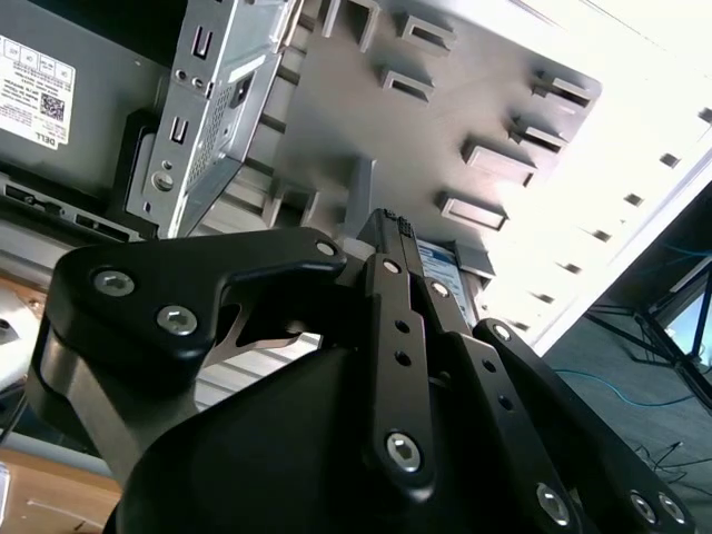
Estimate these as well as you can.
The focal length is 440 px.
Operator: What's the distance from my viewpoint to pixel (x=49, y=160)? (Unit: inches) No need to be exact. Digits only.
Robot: 8
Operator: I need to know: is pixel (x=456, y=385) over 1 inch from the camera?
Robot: Yes.
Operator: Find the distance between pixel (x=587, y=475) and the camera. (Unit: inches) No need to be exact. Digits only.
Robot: 3
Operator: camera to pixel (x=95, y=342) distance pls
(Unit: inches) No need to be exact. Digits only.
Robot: 3
